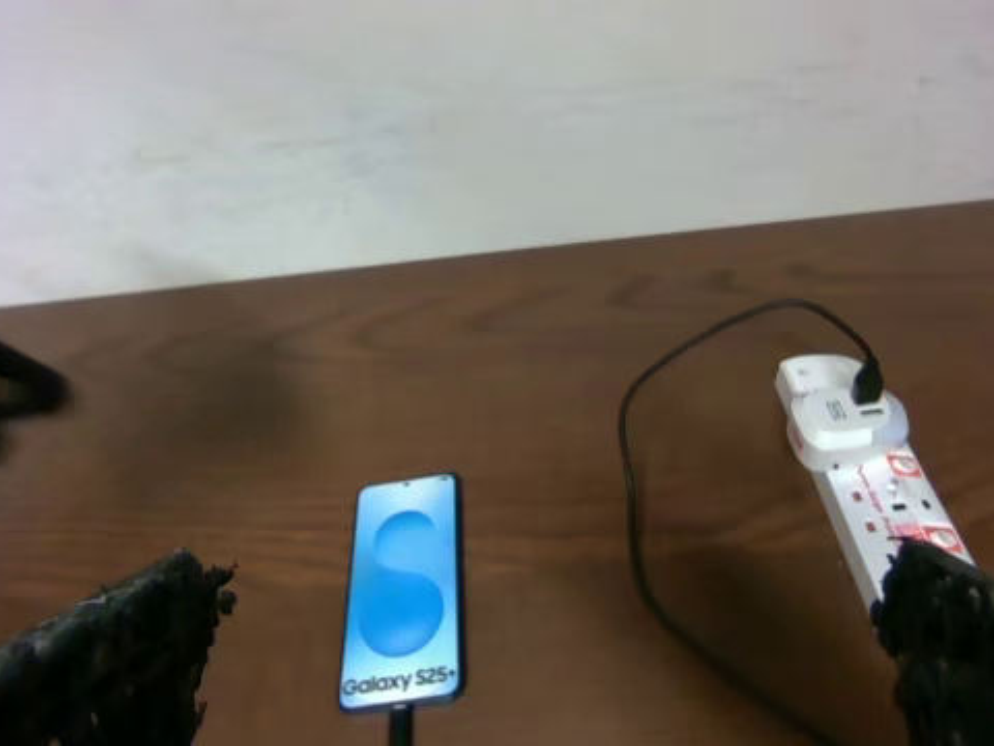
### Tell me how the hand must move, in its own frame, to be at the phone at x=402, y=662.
0.079m to the left, 0.257m down and 0.222m forward

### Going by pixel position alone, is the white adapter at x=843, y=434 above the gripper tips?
yes

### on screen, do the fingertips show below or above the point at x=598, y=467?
below

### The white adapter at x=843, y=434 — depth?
0.419m

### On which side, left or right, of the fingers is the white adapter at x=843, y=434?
right

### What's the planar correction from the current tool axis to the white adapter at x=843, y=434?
0.193m to the right and 0.139m down

